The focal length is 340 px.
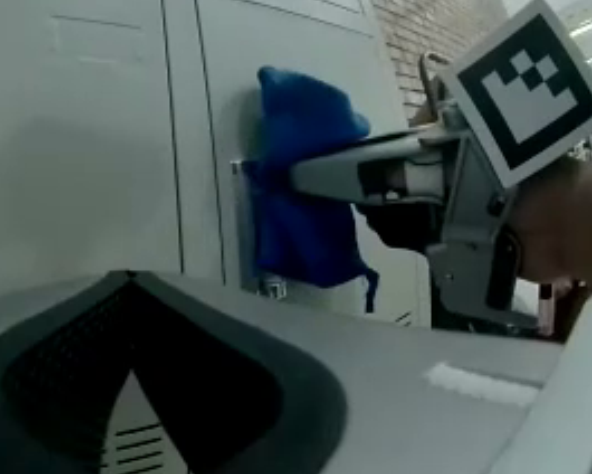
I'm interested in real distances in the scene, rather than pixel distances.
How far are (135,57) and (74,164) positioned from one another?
0.291ft

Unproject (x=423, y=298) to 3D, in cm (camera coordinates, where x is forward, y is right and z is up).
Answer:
(44.5, 15.0, -7.5)

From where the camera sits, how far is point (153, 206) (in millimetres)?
202

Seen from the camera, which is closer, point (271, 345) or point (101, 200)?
point (271, 345)

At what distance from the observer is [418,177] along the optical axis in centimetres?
20.5

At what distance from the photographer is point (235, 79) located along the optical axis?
0.248 m

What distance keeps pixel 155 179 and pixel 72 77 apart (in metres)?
0.087

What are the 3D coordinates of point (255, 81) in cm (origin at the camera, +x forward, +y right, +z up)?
(26.3, -2.6, 12.5)

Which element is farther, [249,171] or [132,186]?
[249,171]

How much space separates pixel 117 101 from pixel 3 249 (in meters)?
0.116

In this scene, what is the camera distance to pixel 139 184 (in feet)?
0.639

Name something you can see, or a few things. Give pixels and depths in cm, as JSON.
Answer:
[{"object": "cloth", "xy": [316, 238], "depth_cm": 25.6}]

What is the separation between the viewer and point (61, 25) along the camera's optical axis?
0.147 meters

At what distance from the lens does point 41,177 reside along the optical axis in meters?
0.151

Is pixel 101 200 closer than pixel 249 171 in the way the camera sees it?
Yes

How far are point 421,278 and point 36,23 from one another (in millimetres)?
462

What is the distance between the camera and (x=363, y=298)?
35.7 cm

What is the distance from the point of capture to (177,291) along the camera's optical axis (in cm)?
9.7
